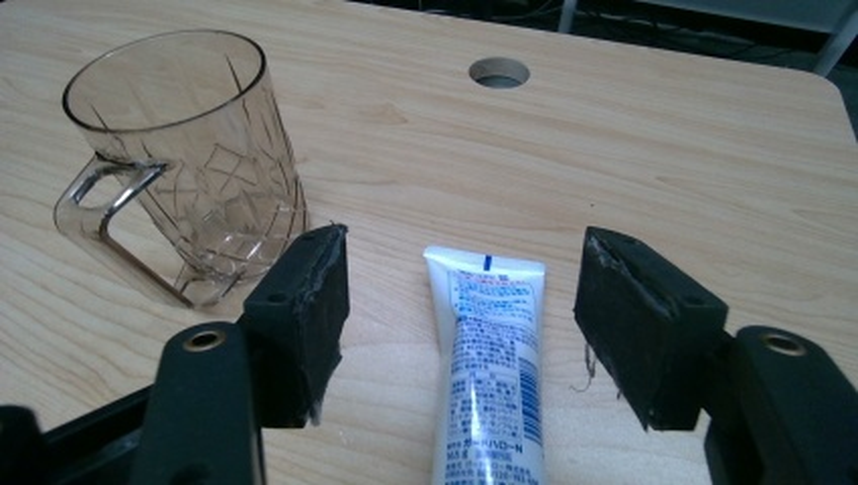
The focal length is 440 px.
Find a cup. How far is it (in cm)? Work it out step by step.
Pixel: (170, 106)
Edges: (132, 42), (207, 305)
Apparent span = sqrt((207 - 132)^2 + (305 - 42)^2) = 273 px
Actual span ≈ 12.6 cm
Distance = focal length * actual span / apparent span = 440 * 12.6 / 273 = 20.3 cm
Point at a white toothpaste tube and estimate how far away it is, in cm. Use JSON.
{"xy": [486, 287], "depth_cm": 20.7}
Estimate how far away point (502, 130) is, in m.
0.310
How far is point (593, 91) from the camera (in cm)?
34.0
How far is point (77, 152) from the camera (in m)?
0.306
